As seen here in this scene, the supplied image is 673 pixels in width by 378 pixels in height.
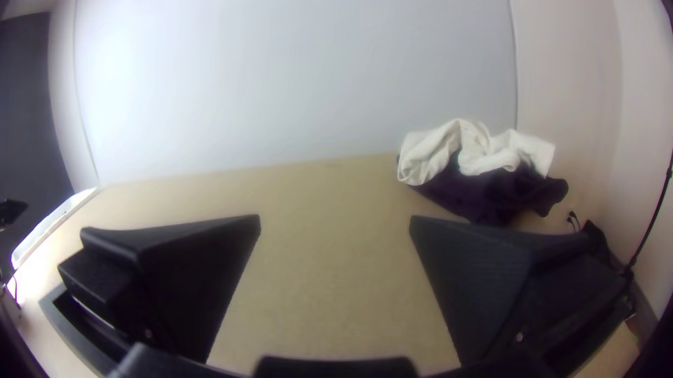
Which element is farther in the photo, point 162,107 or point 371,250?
point 162,107

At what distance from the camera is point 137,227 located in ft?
1.152

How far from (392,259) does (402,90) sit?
48.2 centimetres

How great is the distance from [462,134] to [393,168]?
0.635 ft

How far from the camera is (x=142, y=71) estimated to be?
587mm

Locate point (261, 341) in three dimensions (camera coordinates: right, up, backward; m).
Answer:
(-0.070, -0.166, -0.166)

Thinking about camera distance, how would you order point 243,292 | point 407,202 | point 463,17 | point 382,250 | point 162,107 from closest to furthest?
point 243,292, point 382,250, point 407,202, point 463,17, point 162,107

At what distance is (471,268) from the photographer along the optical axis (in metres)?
0.061

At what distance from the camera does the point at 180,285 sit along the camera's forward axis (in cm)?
5.0

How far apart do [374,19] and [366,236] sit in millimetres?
534

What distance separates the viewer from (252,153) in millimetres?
685

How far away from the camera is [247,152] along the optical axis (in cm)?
68.5

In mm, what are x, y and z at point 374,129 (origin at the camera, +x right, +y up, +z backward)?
(103, 86, -652)

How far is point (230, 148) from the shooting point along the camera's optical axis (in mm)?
682

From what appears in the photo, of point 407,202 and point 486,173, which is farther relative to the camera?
point 407,202

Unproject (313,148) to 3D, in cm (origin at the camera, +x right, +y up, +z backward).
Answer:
(-6.6, 3.3, -67.6)

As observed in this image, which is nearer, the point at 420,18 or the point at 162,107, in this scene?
the point at 420,18

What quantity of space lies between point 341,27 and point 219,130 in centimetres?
45.8

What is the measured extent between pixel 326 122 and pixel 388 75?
0.210 meters

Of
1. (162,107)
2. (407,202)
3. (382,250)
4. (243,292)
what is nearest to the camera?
(243,292)

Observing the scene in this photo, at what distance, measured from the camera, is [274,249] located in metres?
0.294

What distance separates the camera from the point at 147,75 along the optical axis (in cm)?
59.3

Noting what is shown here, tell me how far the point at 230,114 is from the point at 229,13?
0.301 meters
